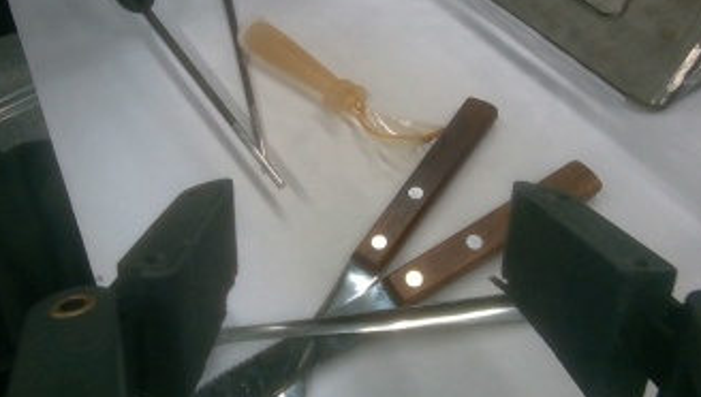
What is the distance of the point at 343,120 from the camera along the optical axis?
228mm

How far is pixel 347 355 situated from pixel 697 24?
0.598ft

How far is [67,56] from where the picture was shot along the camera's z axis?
26.8 cm

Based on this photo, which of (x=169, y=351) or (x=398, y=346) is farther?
(x=398, y=346)

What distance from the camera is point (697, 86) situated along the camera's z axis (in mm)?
221

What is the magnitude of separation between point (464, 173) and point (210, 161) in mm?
118

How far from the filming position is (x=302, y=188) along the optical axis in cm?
20.8

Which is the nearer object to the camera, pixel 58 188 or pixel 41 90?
pixel 41 90

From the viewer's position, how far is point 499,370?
0.163 m

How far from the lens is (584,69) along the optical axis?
0.236 m

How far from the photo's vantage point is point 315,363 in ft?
0.527

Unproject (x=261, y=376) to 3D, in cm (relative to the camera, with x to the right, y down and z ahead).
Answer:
(-3.0, 6.0, 15.8)

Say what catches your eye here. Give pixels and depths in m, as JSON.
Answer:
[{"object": "amber plastic fork", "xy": [308, 69], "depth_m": 0.241}]

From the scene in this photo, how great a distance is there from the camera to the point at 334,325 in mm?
165

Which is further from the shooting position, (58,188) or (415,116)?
(58,188)

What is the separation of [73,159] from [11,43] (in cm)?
141.0

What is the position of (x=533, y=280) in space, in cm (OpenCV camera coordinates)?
(3.5, 1.6, 9.2)

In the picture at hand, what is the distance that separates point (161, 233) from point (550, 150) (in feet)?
0.599
